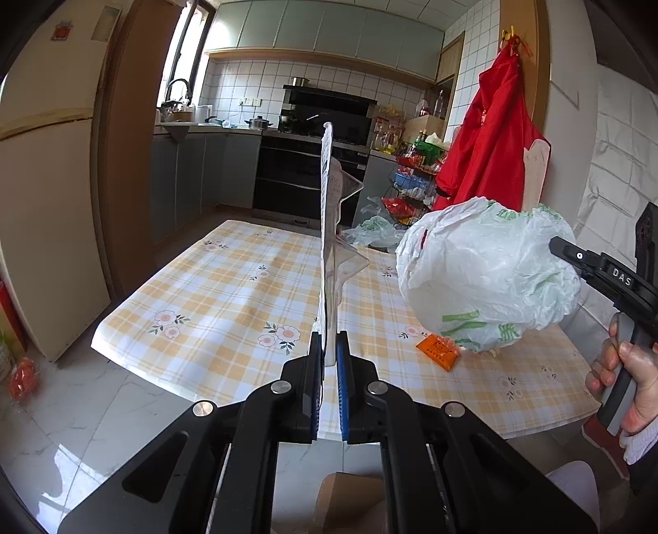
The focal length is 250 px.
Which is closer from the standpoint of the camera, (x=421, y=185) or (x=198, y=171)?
(x=421, y=185)

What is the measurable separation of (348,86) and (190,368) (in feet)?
8.828

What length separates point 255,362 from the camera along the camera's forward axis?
336 mm

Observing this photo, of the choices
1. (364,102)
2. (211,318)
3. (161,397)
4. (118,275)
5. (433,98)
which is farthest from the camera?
(364,102)

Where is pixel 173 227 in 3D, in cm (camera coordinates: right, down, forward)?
(-101.5, -29.9, 143.6)

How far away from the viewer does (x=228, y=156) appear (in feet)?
6.278

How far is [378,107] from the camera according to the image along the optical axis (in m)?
2.083

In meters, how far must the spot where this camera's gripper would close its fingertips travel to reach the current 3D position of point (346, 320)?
0.337

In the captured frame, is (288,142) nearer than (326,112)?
Yes

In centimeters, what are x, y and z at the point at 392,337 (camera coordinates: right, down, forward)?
(12.0, 11.8, 44.4)

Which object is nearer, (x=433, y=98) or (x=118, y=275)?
(x=118, y=275)

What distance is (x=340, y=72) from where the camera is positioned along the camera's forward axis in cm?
196.0

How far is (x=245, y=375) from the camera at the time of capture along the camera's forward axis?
1.026ft

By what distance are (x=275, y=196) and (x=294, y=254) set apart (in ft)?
5.364

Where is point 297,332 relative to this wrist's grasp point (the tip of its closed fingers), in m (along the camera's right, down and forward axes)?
(-0.050, 0.064, 0.280)

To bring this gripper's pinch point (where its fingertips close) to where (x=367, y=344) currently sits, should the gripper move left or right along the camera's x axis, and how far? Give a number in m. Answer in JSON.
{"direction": "right", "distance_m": 0.068}

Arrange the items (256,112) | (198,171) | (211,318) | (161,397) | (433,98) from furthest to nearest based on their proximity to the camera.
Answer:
(256,112), (433,98), (198,171), (161,397), (211,318)

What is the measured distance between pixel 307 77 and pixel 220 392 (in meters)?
2.747

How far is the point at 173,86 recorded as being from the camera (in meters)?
1.467

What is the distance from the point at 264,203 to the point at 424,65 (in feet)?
6.629

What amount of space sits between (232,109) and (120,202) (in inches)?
79.41

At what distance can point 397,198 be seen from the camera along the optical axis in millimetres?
1636

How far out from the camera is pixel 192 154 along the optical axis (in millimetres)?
1403

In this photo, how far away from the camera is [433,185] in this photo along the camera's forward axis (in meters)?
1.416

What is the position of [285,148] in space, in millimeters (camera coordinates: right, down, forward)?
(-346, -1034, 1903)

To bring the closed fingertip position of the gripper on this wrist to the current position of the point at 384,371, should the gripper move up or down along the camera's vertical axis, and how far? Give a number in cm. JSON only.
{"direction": "down", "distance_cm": 12.0}

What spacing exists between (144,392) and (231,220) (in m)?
0.671
